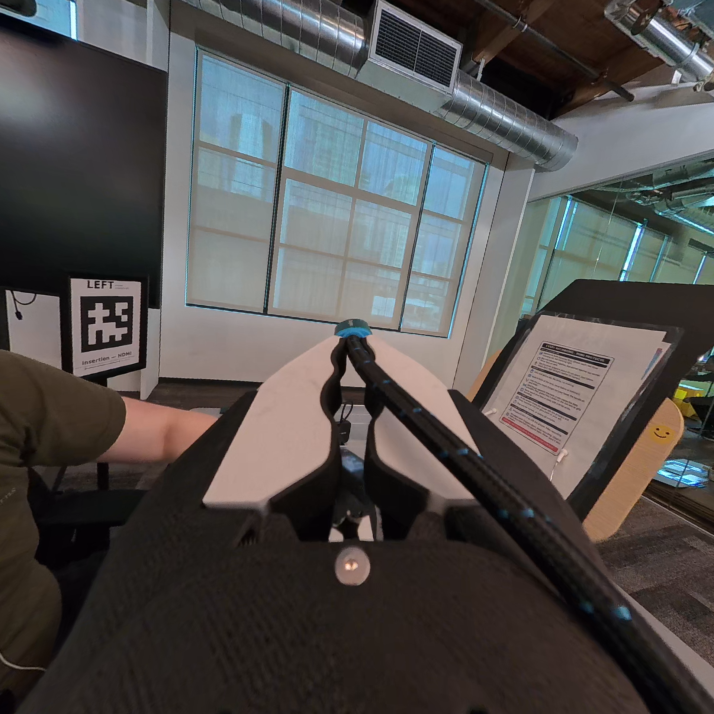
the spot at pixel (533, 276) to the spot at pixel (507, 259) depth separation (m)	0.73
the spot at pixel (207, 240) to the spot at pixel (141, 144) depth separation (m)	1.50
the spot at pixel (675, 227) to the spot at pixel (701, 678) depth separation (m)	4.22
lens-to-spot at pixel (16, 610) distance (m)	0.33
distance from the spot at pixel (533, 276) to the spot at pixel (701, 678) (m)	4.43
